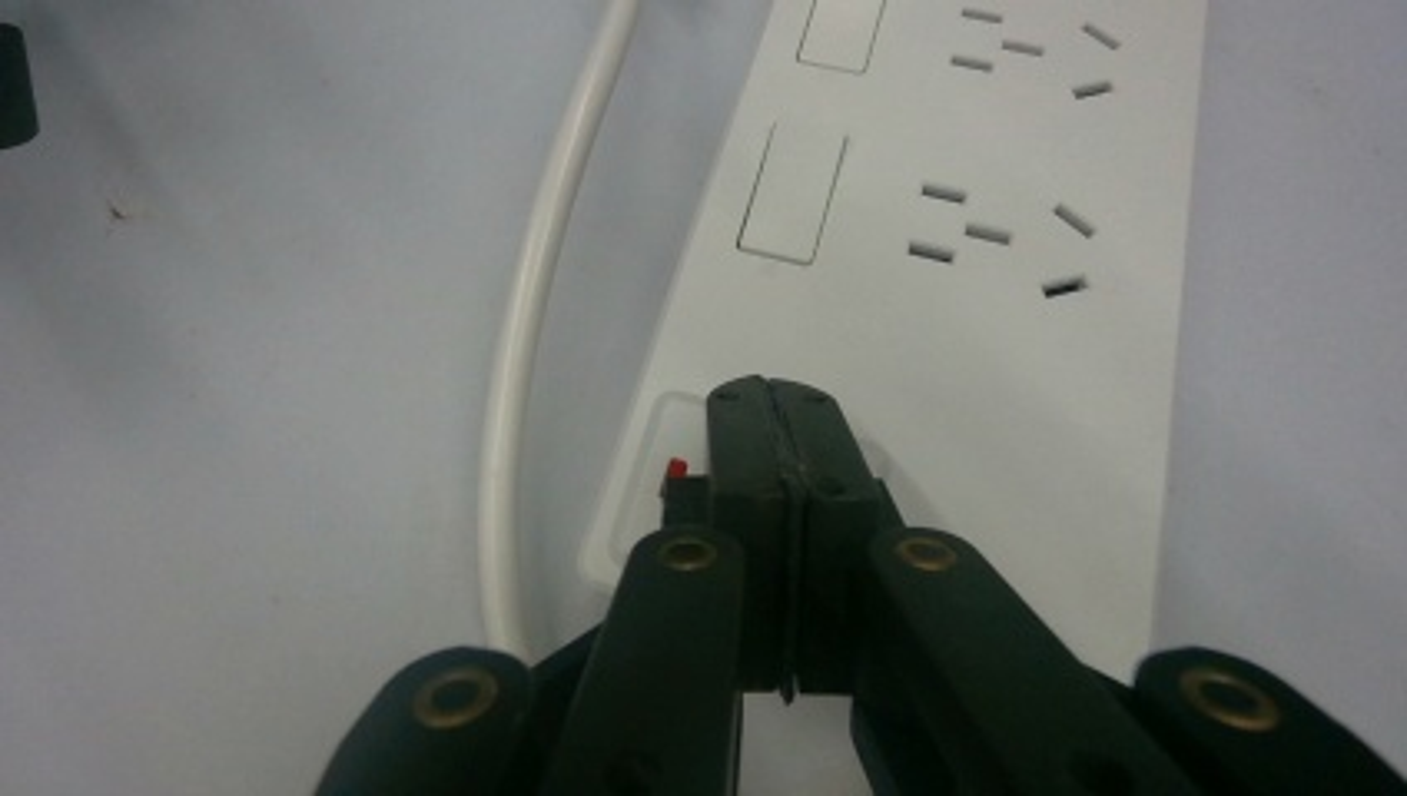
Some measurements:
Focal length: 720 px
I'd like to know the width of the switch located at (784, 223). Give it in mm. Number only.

13

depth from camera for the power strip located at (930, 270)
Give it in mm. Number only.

125

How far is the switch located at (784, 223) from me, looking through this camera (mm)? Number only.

129

